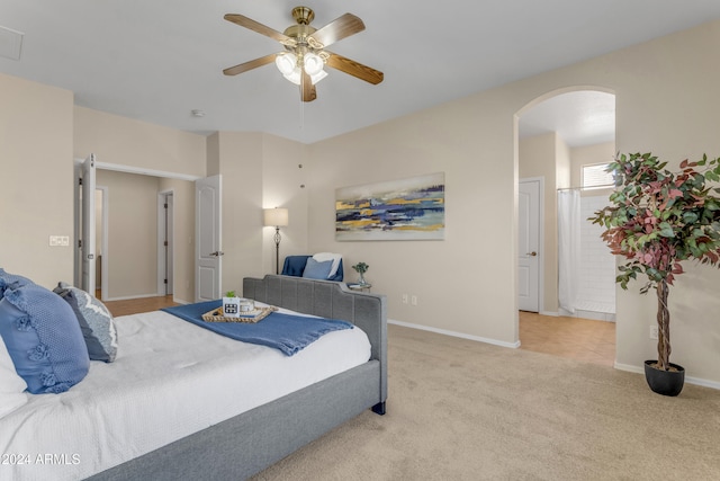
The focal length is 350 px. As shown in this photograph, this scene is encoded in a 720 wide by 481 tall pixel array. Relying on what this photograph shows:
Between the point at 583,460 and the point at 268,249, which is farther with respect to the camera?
the point at 268,249

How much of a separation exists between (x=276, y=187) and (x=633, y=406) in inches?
186

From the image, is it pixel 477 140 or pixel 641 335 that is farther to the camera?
pixel 477 140

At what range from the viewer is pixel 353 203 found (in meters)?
5.14

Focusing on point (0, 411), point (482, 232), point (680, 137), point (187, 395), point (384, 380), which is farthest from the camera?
point (482, 232)

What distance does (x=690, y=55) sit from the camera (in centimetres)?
271

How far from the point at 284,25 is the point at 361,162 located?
2.57m

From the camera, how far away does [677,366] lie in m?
2.58

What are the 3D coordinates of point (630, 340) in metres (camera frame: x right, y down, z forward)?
(2.28, 0.84, 2.98)

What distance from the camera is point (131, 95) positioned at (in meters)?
3.84

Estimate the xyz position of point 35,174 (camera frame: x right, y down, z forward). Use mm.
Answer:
(-3220, -659, 3502)

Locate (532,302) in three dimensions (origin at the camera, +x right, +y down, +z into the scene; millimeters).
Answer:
(2641, 946, 5398)

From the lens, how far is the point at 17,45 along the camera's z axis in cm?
287

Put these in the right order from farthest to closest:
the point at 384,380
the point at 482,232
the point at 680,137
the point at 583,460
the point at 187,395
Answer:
the point at 482,232 → the point at 680,137 → the point at 384,380 → the point at 583,460 → the point at 187,395

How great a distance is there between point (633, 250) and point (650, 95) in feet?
4.40

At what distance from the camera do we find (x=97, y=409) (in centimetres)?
118

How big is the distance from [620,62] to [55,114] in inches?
212

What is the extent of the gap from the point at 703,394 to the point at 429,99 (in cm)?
352

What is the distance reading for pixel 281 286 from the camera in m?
2.99

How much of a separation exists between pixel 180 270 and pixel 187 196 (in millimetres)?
1288

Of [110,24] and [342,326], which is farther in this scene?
[110,24]

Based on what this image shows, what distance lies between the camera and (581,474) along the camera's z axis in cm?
168

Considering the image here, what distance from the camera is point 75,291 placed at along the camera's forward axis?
1.71m
